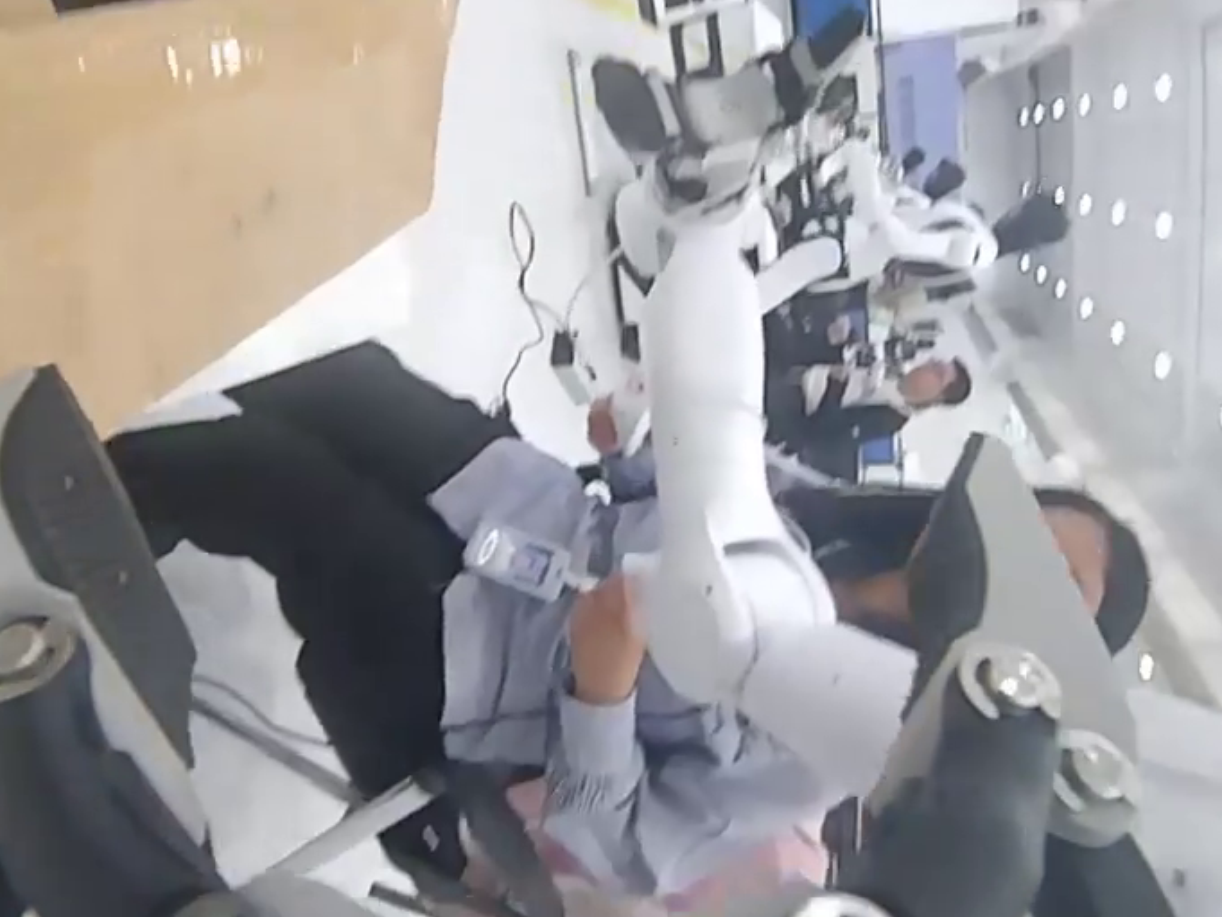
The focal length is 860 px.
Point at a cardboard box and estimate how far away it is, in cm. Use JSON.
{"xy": [103, 194], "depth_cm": 24.9}
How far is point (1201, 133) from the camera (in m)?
6.574
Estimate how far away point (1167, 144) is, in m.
6.727
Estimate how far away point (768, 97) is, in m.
0.505
